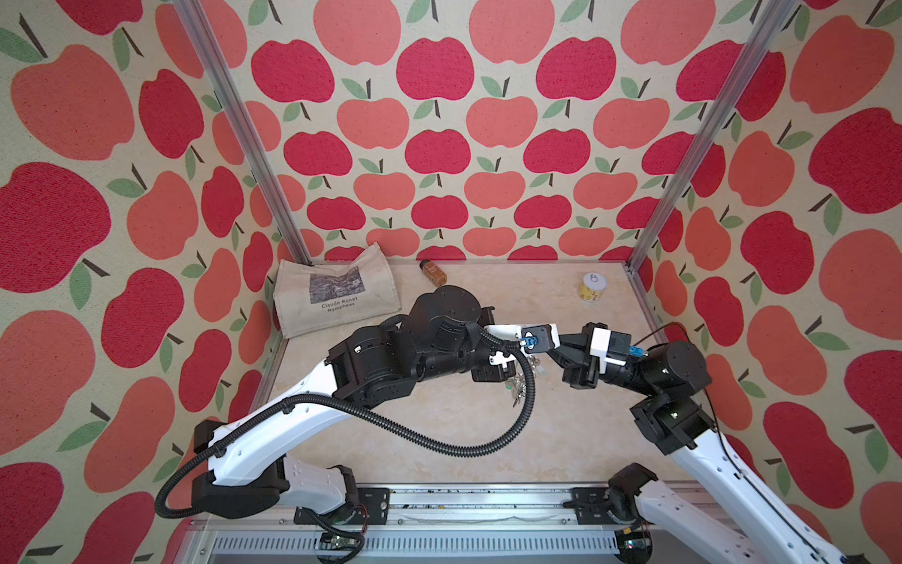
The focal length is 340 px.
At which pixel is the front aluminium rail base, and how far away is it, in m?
(538, 522), 0.734 m
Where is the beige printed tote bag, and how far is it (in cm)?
(308, 299), 103.6 cm
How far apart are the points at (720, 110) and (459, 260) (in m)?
0.819
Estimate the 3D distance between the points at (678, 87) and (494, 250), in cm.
67.0
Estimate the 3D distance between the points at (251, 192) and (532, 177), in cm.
81.8
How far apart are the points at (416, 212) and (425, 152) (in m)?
0.197
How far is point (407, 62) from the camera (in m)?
0.822
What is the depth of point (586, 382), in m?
0.509
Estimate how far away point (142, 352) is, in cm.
61.6
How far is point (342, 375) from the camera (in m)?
0.375
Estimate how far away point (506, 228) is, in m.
1.180
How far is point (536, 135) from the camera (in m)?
0.948
